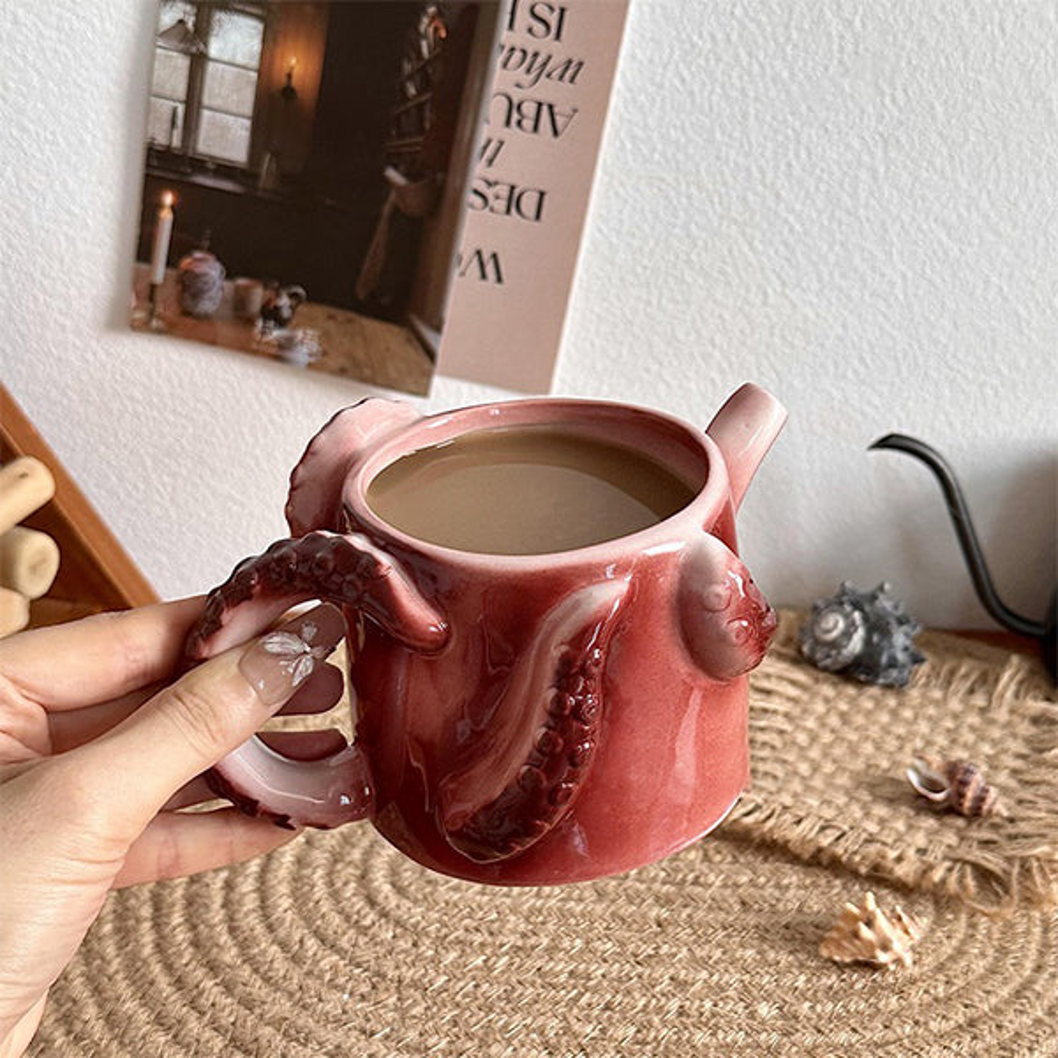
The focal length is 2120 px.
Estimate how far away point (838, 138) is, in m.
0.745
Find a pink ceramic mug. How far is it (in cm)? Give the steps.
Position in the image: (517, 655)
Edge pixels: (194, 660), (771, 623)
Size in pixels = √((771 − 194)² + (660 − 623)²) = 578 px
True size ≈ 13.2 cm
Depth = focal length × true size / size in pixels = 2120 × 13.2 / 578 = 48.4 cm
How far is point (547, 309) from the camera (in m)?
0.771
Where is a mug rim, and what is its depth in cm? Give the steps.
Position in the image: (533, 415)
Edge pixels: (346, 478), (723, 475)
Size in pixels = √((723 − 346)² + (478 − 475)²) = 377 px
True size ≈ 9.0 cm
Depth = focal length × true size / size in pixels = 2120 × 9.0 / 377 = 50.6 cm
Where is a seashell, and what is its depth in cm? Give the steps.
Position in the image: (863, 637)
Edge pixels: (808, 619), (924, 658)
Size in pixels = √((924 − 808)² + (658 − 619)²) = 122 px
True size ≈ 4.4 cm
Depth = focal length × true size / size in pixels = 2120 × 4.4 / 122 = 76.5 cm
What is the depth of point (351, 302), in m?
0.772
